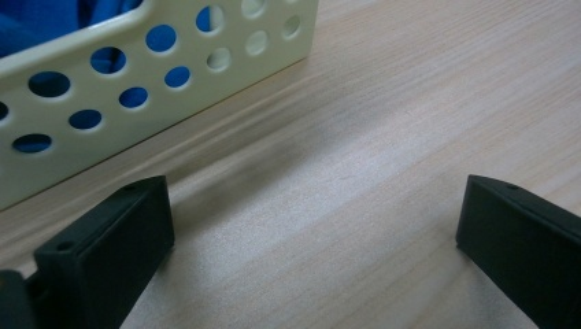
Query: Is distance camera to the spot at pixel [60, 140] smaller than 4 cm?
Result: No.
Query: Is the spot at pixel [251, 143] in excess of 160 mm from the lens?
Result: No.
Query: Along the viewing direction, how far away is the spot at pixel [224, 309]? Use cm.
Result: 8.8 cm.
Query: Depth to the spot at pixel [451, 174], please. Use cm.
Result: 10.8 cm.
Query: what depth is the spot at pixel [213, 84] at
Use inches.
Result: 4.3 in.
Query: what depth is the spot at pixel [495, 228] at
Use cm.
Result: 7.2 cm.
